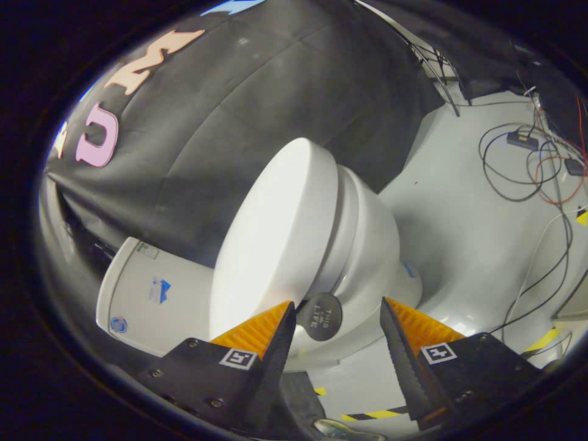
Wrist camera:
- Depth reading at point [179, 204], in inches?
- Around 27.6 inches.
- In this photo, does the gray floor at [473, 226] lie less than 7.3 inches from the point the shot was taken from? Yes or no?
- No.
- I'd like the distance from the camera to point [379, 136]. Give it in inches.
- Around 24.1 inches.
- Compute the depth of point [413, 127] in camera coordinates. Give it in inches.
- Around 24.8 inches.
- Which has the larger depth value, point [187, 303] or point [213, 140]?
- Point [213, 140].
- If I'm looking through this camera, how far away is point [494, 160], in inches?
- Around 12.9 inches.
- How far is point [456, 286] from where the picture was taken, in inches?
- Around 11.9 inches.
